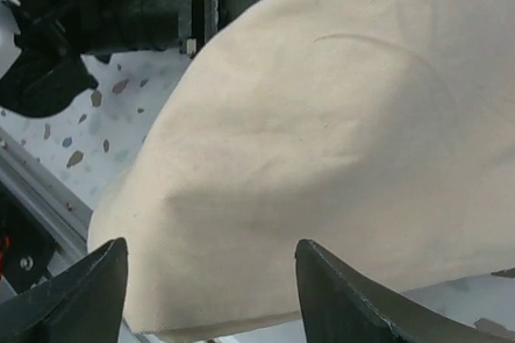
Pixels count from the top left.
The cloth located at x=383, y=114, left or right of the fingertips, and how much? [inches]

2.5 in to the right.

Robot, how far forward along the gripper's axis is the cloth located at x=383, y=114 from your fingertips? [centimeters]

4.9 cm.

